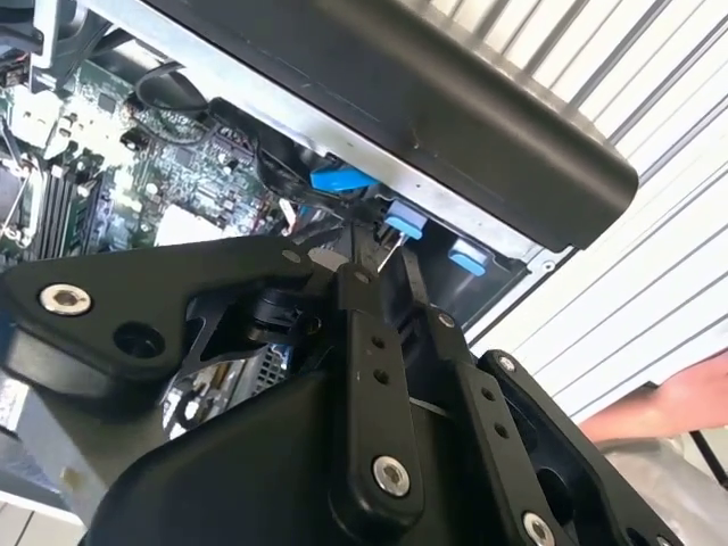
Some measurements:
Input: What's the distance from my viewpoint to the spot at (x=255, y=322)?
Output: The depth is 4.4 in.
Input: Give the depth of the spot at (x=443, y=297) relative to the camera.
Output: The depth is 9.7 in.
Input: Which is the closer of the two, the spot at (x=164, y=313) or the spot at (x=511, y=33)?
Output: the spot at (x=164, y=313)
Input: Please tell me whether the spot at (x=540, y=61) or the spot at (x=474, y=220) is farther from the camera.
Output: I'd go with the spot at (x=540, y=61).
Input: Q: distance between the spot at (x=511, y=33) and the spot at (x=540, y=61)?
Output: Just about 1.0 in.
Input: depth from camera for the spot at (x=676, y=146)
Output: The camera is 11.6 in from the spot at (x=676, y=146).
Input: Judging from the image, how far is the spot at (x=255, y=322) from the spot at (x=443, y=297)?
Output: Approximately 6.0 in.
